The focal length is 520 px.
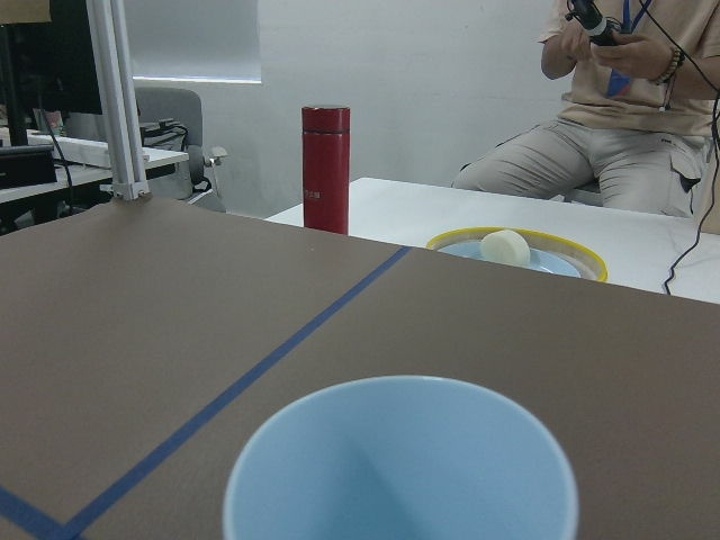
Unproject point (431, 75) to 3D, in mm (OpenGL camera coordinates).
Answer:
(313, 870, -2308)

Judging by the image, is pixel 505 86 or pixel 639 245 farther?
pixel 505 86

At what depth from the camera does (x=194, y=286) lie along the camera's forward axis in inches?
17.98

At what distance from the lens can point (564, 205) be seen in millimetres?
1098

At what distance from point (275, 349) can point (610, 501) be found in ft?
0.723

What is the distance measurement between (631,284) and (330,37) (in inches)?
82.52

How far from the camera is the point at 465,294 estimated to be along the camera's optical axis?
1.480ft

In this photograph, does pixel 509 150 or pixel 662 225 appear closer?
pixel 662 225

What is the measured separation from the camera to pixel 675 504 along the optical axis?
0.245m

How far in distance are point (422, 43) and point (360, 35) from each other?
29.7 centimetres

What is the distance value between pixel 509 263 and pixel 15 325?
21.07 inches

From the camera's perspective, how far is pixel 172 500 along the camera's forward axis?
244mm

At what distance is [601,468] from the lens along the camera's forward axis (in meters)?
0.266

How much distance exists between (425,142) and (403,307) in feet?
6.948

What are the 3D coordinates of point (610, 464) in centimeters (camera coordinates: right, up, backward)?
(12.9, -9.8, -26.9)

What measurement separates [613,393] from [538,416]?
0.059 metres

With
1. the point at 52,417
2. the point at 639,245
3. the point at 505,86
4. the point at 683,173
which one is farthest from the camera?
the point at 505,86

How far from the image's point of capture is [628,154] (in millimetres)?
1267

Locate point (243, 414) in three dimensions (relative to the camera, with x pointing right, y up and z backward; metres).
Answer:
(-0.067, -0.081, -0.301)

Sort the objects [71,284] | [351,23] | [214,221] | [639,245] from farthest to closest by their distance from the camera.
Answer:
[351,23]
[639,245]
[214,221]
[71,284]

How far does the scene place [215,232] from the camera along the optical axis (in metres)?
0.587

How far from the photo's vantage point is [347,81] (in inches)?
97.46

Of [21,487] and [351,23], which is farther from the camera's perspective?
[351,23]
